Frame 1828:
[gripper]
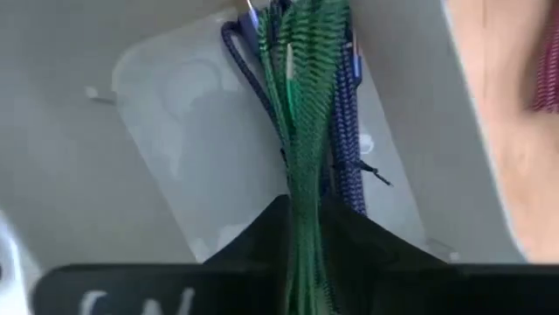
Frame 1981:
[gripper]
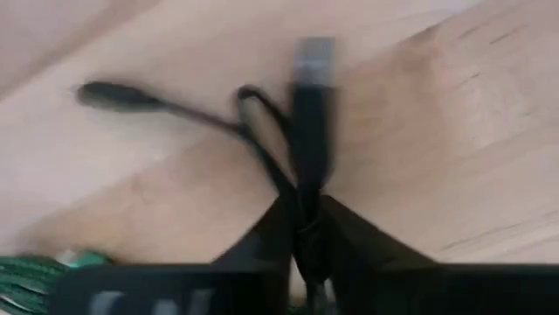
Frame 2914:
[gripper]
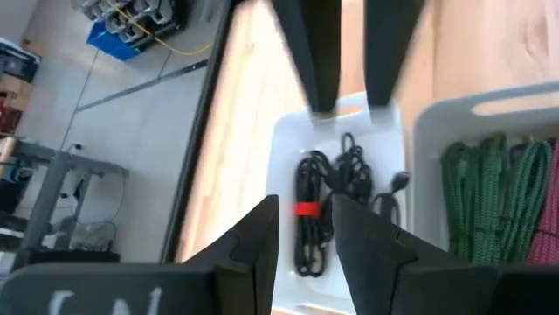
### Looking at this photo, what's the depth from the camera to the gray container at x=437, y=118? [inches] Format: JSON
{"estimate_in": 8.6}

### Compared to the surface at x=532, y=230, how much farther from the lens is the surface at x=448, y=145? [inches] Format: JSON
{"estimate_in": 1.7}

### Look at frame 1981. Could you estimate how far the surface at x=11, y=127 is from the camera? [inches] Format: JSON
{"estimate_in": 4.3}

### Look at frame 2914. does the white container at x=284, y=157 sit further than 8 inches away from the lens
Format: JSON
{"estimate": true}

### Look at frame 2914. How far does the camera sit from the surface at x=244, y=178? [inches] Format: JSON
{"estimate_in": 17.3}

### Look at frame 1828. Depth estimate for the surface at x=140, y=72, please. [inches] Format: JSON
{"estimate_in": 5.1}

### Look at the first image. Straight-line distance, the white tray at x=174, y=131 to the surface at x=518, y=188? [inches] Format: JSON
{"estimate_in": 8.5}

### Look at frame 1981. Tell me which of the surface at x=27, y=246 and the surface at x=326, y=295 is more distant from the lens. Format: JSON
{"estimate": "surface at x=27, y=246"}

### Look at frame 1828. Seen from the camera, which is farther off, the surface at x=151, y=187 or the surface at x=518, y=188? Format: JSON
{"estimate": "surface at x=518, y=188"}

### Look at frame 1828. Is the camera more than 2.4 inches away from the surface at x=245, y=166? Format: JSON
{"estimate": true}

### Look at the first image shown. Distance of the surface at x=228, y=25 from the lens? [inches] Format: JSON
{"estimate_in": 5.3}

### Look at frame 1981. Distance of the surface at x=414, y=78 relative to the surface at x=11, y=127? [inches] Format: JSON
{"estimate_in": 6.0}

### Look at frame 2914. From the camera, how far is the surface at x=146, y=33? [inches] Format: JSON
{"estimate_in": 113.1}

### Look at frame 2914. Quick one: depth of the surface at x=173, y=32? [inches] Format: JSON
{"estimate_in": 112.3}

